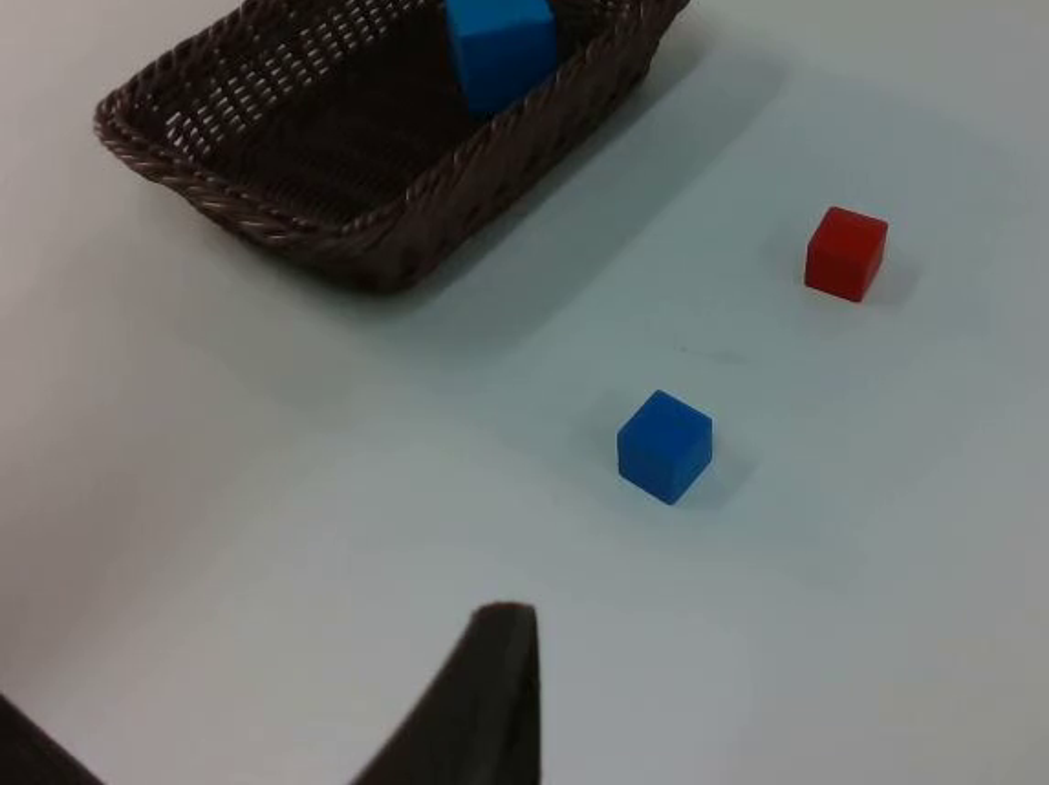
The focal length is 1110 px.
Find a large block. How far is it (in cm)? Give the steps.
Location: (498, 35)
Edge pixels: (451, 52), (555, 33)
Size in pixels = √((555 − 451)² + (52 − 33)²) = 106 px
Real size ≈ 5.6 cm
Distance = focal length × real size / size in pixels = 1110 × 5.6 / 106 = 58.6 cm
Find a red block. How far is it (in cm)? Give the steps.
Location: (846, 253)
Edge pixels: (832, 294), (857, 212)
Size in pixels = √((857 − 832)² + (294 − 212)²) = 86 px
Real size ≈ 4.1 cm
Distance = focal length × real size / size in pixels = 1110 × 4.1 / 86 = 52.9 cm
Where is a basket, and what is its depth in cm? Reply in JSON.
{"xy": [277, 154], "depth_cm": 60.7}
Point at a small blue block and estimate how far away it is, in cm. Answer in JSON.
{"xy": [663, 445], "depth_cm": 44.8}
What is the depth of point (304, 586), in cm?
44.8
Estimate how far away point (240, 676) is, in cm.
42.3
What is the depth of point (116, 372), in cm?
52.7
